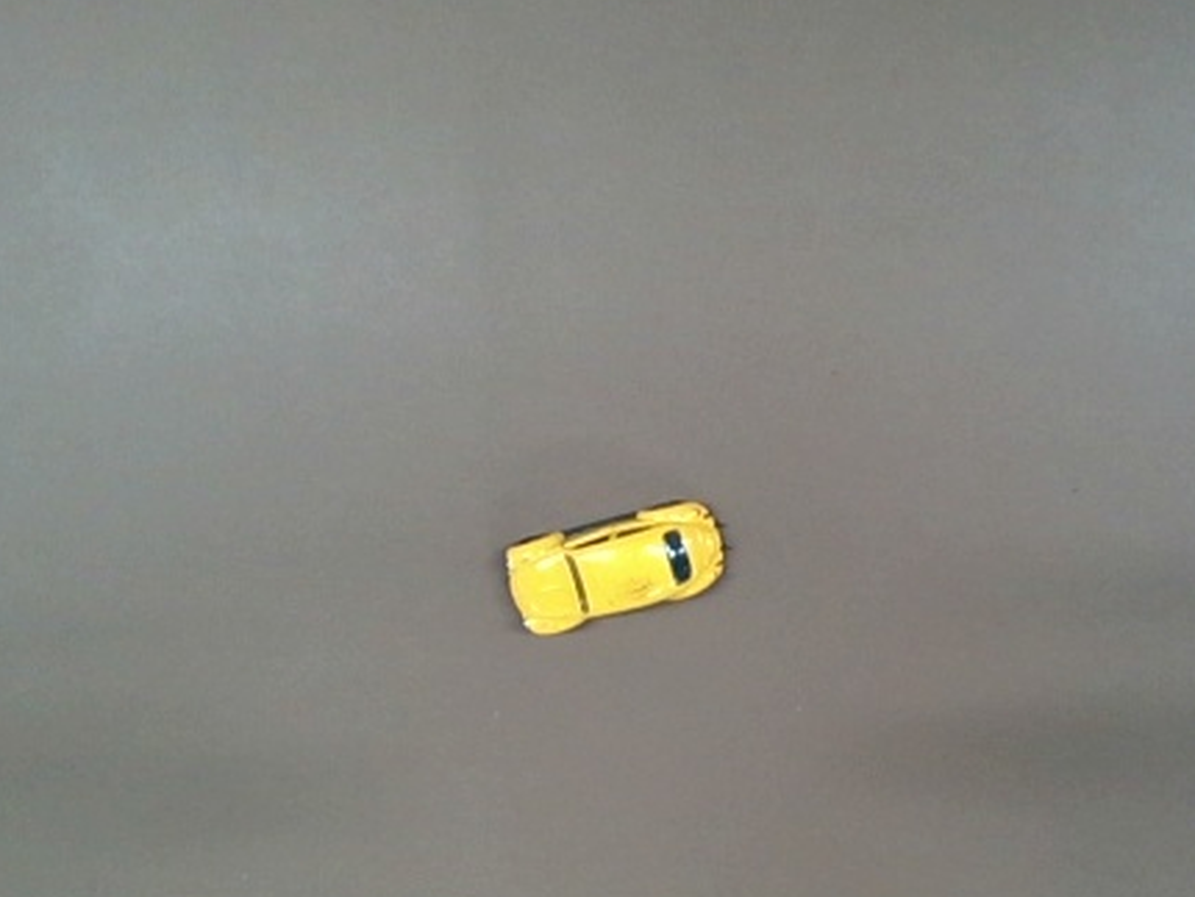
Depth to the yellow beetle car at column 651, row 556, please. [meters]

0.505 m

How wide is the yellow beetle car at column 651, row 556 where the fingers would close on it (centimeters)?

4.5 cm

